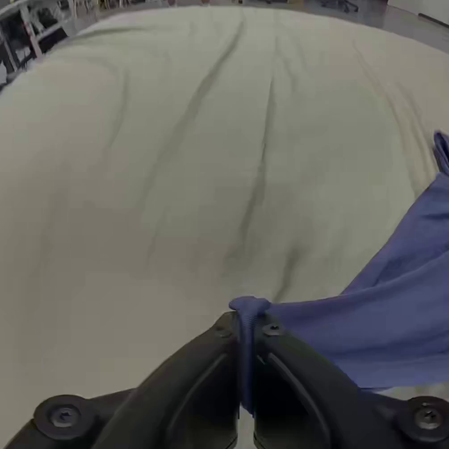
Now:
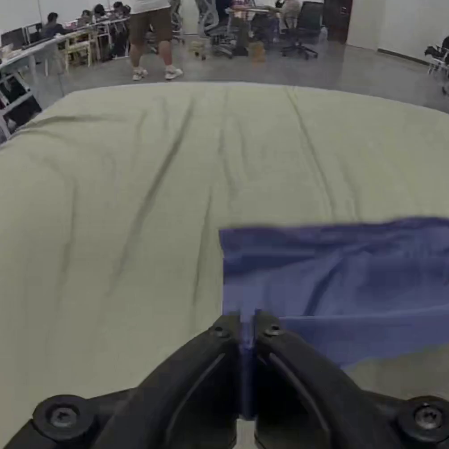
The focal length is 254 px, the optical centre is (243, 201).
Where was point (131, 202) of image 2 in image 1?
[191, 83]
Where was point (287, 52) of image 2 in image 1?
[326, 3]
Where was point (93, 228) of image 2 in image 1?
[149, 102]
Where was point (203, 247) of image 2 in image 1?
[270, 118]
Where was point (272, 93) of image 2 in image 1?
[322, 21]
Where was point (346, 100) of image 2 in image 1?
[393, 38]
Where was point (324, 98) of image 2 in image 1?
[372, 33]
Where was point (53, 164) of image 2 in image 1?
[101, 62]
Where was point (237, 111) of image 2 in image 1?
[290, 29]
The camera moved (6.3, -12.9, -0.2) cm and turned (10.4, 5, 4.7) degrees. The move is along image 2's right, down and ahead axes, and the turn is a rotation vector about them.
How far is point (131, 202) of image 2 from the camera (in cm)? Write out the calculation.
Match in image 1: (191, 83)
Lens distortion: too large to triangulate
Estimated depth ≈ 45.3 cm
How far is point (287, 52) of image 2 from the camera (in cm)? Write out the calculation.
Match in image 1: (326, 3)
Lens distortion: too large to triangulate
Estimated depth ≈ 375.1 cm
